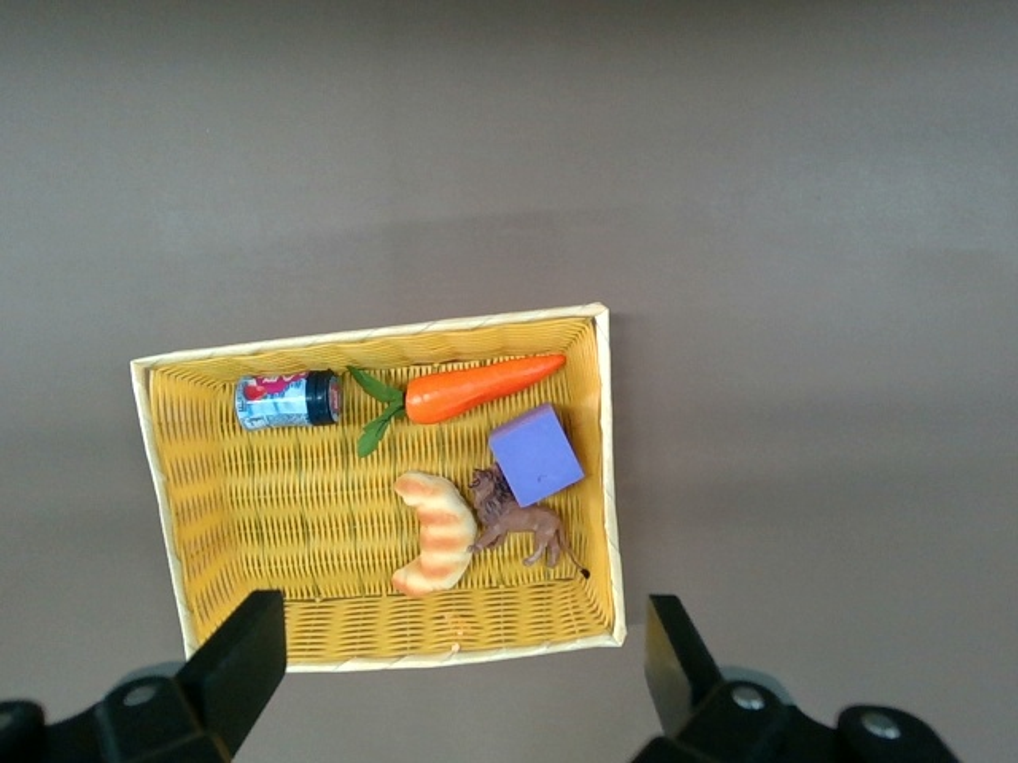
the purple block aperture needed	5.9 cm
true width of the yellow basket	38.2 cm
